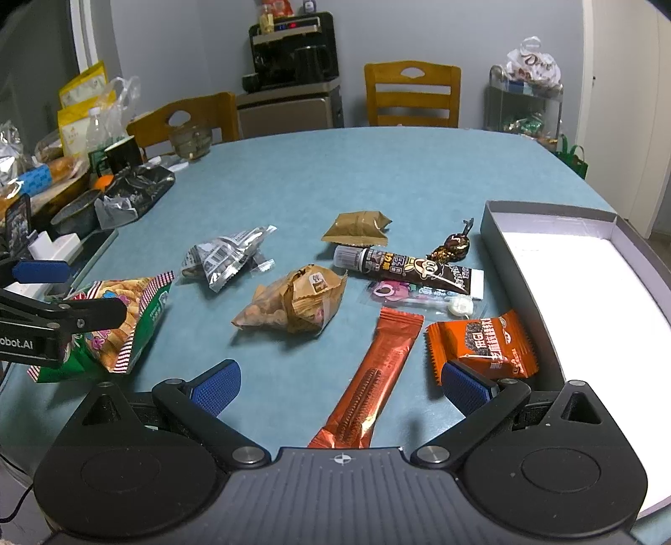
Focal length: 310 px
Is the nut bag at (294, 302) further away from the camera than the newsprint-pattern bag at (222, 255)?
[A] No
[B] Yes
A

Is the brown packet at (357, 228) further away from the camera than the orange square packet at (482, 344)?
[A] No
[B] Yes
B

Is the long orange-red bar at (373, 377) further away from the camera than the lollipop at (420, 297)?
[A] No
[B] Yes
A

